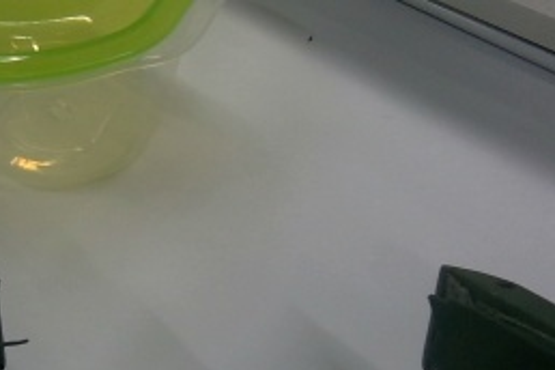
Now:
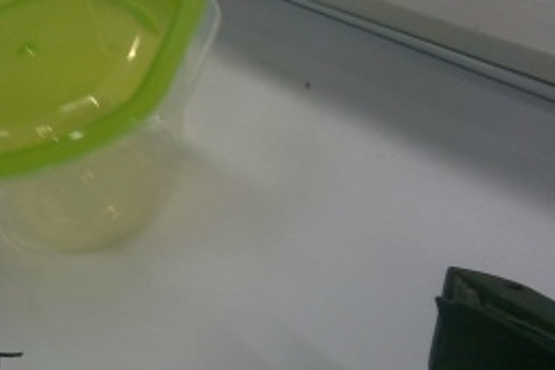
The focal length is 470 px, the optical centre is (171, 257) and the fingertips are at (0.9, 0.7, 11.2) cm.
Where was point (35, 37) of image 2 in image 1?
out of view
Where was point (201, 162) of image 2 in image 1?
[193, 105]
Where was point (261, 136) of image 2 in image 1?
[259, 84]
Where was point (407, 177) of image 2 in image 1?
[410, 140]
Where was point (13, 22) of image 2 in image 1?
out of view
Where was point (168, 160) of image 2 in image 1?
[157, 101]
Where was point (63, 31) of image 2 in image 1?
out of view
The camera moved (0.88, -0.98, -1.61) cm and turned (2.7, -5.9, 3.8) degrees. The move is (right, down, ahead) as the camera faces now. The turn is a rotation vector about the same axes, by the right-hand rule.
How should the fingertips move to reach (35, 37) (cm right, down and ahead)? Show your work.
Match in image 1: out of view, so can't triangulate
Estimated depth ~ 14.8 cm
Right of the camera = (x - centre x) * depth / focal length = (35 - 171) * 14.8 / 470 = -4.3 cm
Down from the camera = (y - centre y) * depth / focal length = (37 - 257) * 14.8 / 470 = -6.9 cm
Offset = (right, down, depth) - fingertips = (-4.3, -6.9, 14.8) - (0.9, 0.7, 11.2) = (-5.2, -7.6, 3.6) cm
Between the fingers? no
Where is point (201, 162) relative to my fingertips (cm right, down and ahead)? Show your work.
Match in image 1: (193, 105)
Lens distortion: small
Corrected for the turn = (193, 105) rotated by (-2.7, 5.9, -3.8) degrees = (232, 125)
Parallax in y = 125 - 162 = -37 px
Pixels from centre = 125 - 257 = -132 px
Depth = (focal length * move down - pixels from centre * move ahead) / parallax = (470 * (-0.98) - (-132) * (-1.61)) / (-37) = (-460.6 - 212.52) / (-37) = -673.12 / (-37) = 18.2 cm
Right of the camera = (x - centre x) * depth / focal length = (201 - 171) * 18.2 / 470 = 1.2 cm
Down from the camera = (y - centre y) * depth / focal length = (162 - 257) * 18.2 / 470 = -3.7 cm
Offset = (right, down, depth) - fingertips = (1.2, -3.7, 18.2) - (0.9, 0.7, 11.2) = (0.3, -4.4, 7.0) cm
Between the fingers? no
